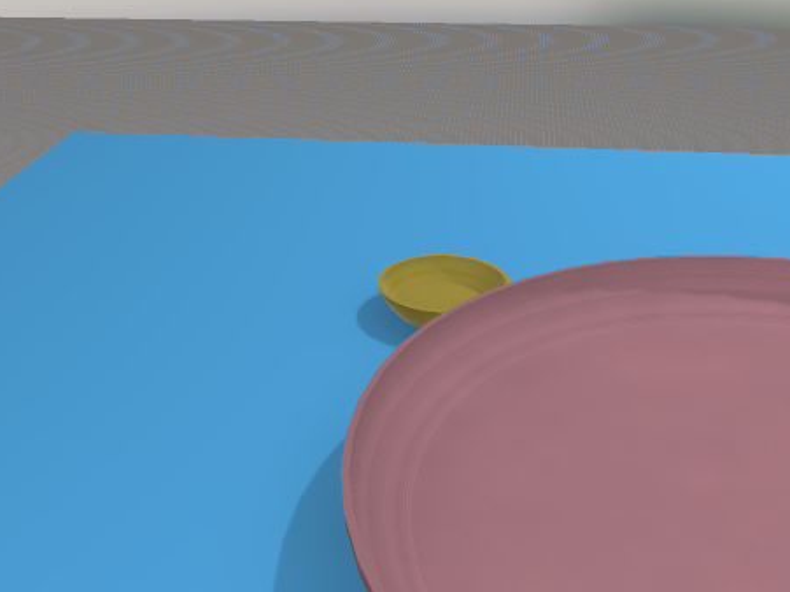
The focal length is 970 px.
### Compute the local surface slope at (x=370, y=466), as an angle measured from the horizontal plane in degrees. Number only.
47

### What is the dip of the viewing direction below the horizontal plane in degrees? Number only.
27

